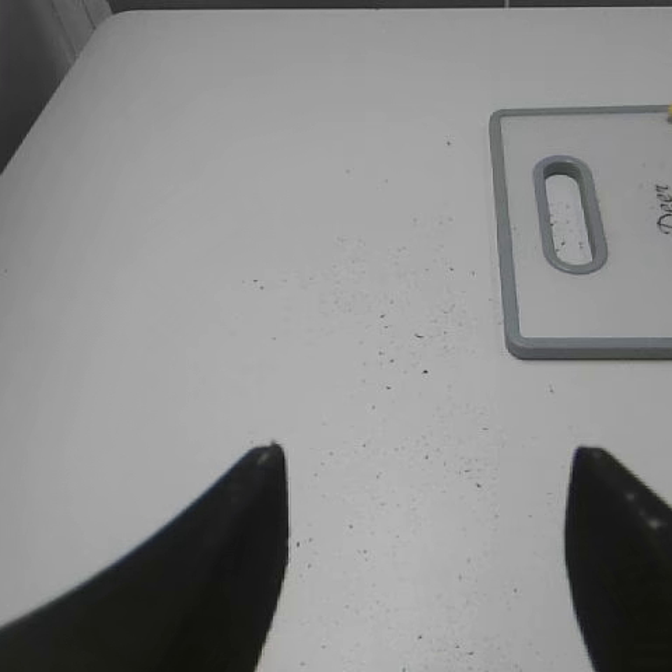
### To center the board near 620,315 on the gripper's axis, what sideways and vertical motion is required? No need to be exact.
5 in to the right; 3 in down

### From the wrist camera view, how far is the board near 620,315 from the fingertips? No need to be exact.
12 in

